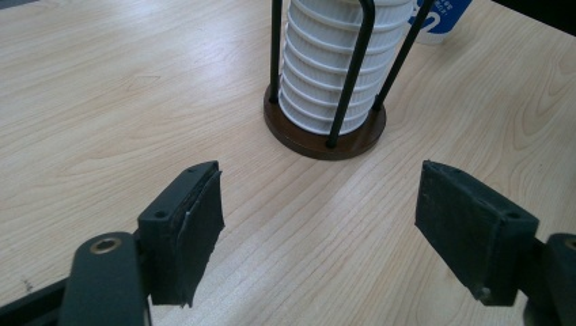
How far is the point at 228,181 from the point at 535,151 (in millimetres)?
276

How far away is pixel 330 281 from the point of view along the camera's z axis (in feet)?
0.592

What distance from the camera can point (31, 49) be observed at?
0.901ft

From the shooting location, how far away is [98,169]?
0.209 m

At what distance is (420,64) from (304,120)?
186mm

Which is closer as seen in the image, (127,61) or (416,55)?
(127,61)

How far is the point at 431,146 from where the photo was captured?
10.12 inches

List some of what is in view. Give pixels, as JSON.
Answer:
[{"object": "round dark-based wire holder", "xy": [325, 133]}]

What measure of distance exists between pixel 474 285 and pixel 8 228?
9.51 inches

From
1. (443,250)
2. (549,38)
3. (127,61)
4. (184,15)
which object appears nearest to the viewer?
(443,250)

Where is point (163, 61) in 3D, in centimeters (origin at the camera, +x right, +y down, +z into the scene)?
(-12.1, -9.8, 28.4)

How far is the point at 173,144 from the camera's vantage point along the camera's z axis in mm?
228

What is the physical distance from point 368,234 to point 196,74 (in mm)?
210

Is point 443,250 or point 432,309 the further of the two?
point 432,309

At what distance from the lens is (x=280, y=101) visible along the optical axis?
9.60 inches

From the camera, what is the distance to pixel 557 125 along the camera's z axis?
292 mm

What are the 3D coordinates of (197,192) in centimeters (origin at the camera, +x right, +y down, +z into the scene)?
(-2.5, 0.8, 8.2)

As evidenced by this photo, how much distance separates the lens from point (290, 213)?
205 millimetres
